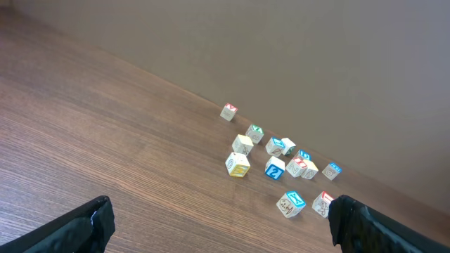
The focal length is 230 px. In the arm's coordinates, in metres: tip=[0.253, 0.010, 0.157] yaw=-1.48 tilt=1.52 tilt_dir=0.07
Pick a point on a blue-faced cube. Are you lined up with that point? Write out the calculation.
Blue-faced cube: at (291, 203)
Where the gripper would land, going straight down: below the picture
Offset right in the picture ≈ 0.193 m
Offset up in the picture ≈ 0.197 m
Picture right, in the arm's axes = (cos(yaw), sin(yaw)) = (cos(-1.48), sin(-1.48)) = (0.091, -0.996)
Picture up, in the arm's axes = (-sin(yaw), cos(yaw)) = (0.996, 0.091)
Move = offset right × picture right + offset up × picture up = 0.193 × (0.091, -0.996) + 0.197 × (0.996, 0.091) = (0.214, -0.174) m
New position = tip + move = (0.253, 0.010) + (0.214, -0.174) = (0.467, -0.164) m
Distance to move = √(0.214² + (-0.174)²) = 0.276 m
Lined up (within 0.02 m)? 0.276 ≥ 0.02, so no
